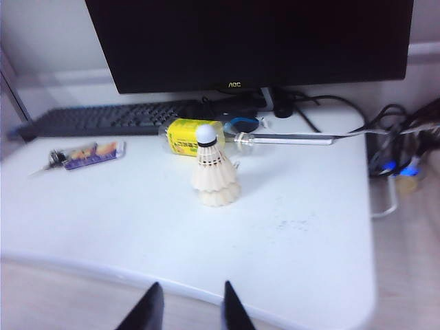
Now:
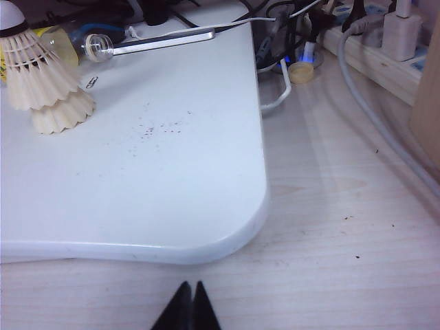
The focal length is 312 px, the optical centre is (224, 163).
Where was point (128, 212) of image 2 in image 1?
[271, 288]
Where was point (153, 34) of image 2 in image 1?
[282, 129]
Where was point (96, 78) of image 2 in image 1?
[239, 162]
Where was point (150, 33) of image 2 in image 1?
[278, 126]
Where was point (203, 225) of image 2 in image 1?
[326, 315]
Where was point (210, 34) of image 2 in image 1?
[330, 141]
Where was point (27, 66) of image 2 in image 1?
[210, 165]
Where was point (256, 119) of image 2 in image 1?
[368, 235]
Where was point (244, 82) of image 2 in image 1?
[358, 196]
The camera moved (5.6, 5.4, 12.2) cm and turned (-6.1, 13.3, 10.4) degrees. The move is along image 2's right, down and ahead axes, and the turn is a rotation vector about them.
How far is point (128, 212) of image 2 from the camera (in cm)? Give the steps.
Same point in image 1: (271, 288)
Lens distortion: small
Corrected for the turn = (271, 288) rotated by (6.1, -13.3, -10.4) degrees = (216, 246)
Parallax in x = 216 - 128 = 88 px
Pixels from centre = 216 - 224 = -8 px
Depth = (focal length · move right - pixels from centre · move ahead) / parallax = (312 · 5.6 - (-8) · 12.2) / 88 = (1747.2 - (-97.6)) / 88 = 1844.8 / 88 = 21.0 cm
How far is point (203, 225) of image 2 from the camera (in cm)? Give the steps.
Same point in image 1: (326, 315)
Lens distortion: small
Corrected for the turn = (326, 315) rotated by (6.1, -13.3, -10.4) degrees = (268, 257)
Parallax in x = 268 - 203 = 65 px
Pixels from centre = 268 - 224 = 44 px
Depth = (focal length · move right - pixels from centre · move ahead) / parallax = (312 · 5.6 - 44 · 12.2) / 65 = (1747.2 - 536.8) / 65 = 1210.4 / 65 = 18.6 cm
